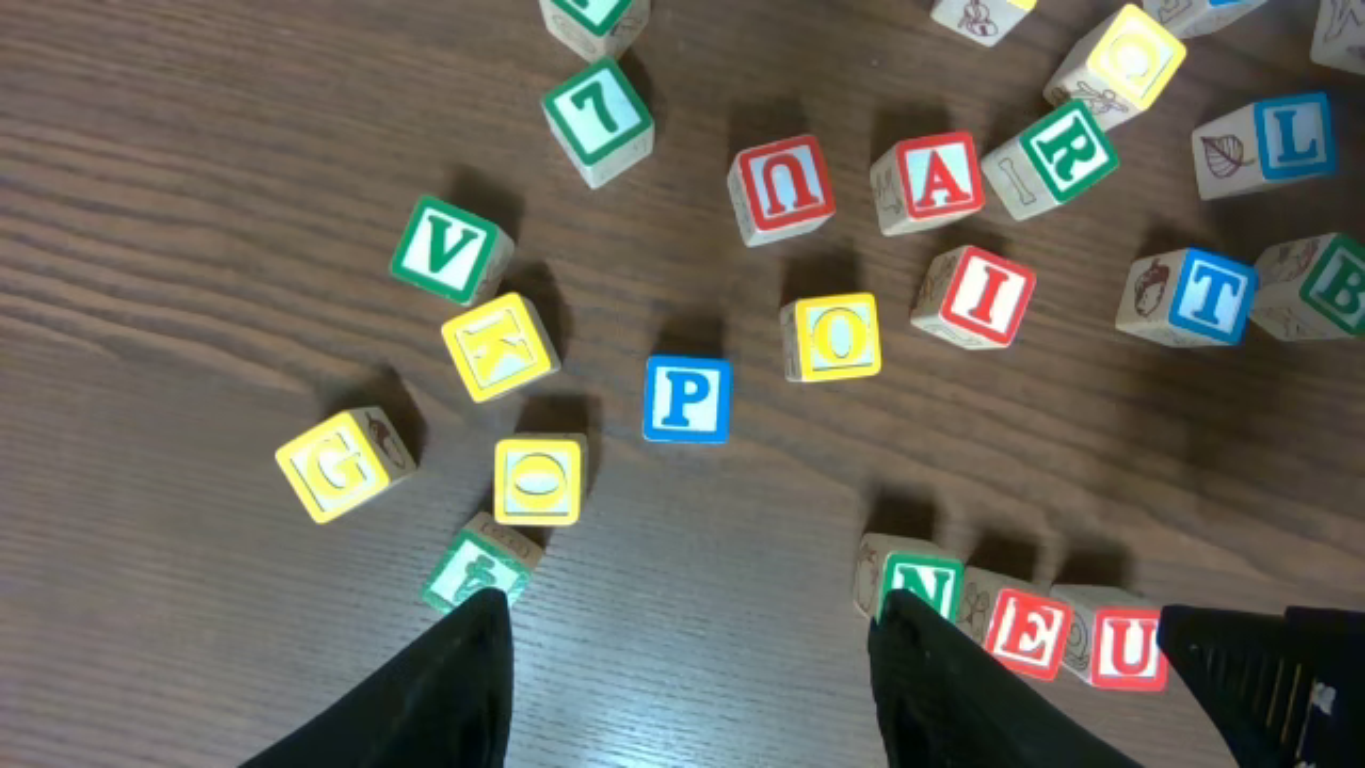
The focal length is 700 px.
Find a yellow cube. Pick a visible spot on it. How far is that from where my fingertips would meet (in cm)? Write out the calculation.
Where the fingertips would meet: at (679, 630), depth ≈ 9.5 cm
Yellow cube: at (344, 459), depth ≈ 23.9 cm
Ahead = object depth - fingertip depth = 23.9 - 9.5 = 14.4 cm
Right of the fingertips ≈ -11.7 cm
Down from the fingertips ≈ -0.8 cm
Distance = sqrt(ahead^2 + right^2 + down^2) = sqrt(14.4^2 + (-11.7)^2 + (-0.8)^2) = 18.6 cm
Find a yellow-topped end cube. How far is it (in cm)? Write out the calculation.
Pixel: (538, 472)
Edge pixels: (495, 481), (585, 481)
Size in the image = 585 - 495 = 90 px
Physical size ≈ 3.1 cm
Distance = focal length * physical size / size in the image = 700 * 3.1 / 90 = 24.1 cm
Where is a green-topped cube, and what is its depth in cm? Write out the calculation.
Pixel: (600, 118)
Edge pixels: (571, 79), (629, 166)
Size in the image = sqrt((629 - 571)^2 + (166 - 79)^2) = 105 px
Physical size ≈ 3.6 cm
Distance = focal length * physical size / size in the image = 700 * 3.6 / 105 = 24.0 cm
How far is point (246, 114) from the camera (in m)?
0.26
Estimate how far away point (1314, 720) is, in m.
0.18
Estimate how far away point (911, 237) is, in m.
0.28
